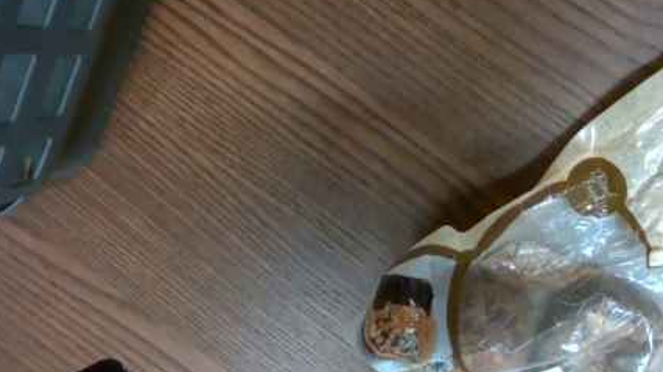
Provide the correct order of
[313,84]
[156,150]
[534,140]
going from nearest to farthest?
[534,140], [313,84], [156,150]

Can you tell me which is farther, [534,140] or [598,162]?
[534,140]

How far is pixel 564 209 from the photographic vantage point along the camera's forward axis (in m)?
0.191

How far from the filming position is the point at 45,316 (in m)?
0.304

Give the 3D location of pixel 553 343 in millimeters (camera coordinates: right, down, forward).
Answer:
(90, 64, 194)

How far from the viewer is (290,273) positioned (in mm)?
254

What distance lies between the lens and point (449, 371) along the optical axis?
0.681 feet

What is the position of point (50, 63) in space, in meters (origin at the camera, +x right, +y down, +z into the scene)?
(-0.103, -0.045, 0.202)

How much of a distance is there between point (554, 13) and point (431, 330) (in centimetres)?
14.0

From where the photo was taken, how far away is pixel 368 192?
23.5cm

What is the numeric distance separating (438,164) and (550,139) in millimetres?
49

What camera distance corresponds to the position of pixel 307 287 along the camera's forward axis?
0.826 feet

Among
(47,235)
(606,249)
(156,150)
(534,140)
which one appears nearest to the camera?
(606,249)

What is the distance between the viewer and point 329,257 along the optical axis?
24.6cm

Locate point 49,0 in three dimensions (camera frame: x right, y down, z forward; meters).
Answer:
(-0.094, -0.062, 0.186)

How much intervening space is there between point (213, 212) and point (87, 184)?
72 mm

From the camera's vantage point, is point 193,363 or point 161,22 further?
point 193,363

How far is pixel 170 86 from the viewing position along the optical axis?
258mm

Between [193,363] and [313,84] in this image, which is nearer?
[313,84]

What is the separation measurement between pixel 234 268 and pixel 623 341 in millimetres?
183

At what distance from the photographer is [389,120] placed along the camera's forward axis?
0.748 ft

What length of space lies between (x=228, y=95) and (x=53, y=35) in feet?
0.245

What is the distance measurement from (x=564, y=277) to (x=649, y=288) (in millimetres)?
32
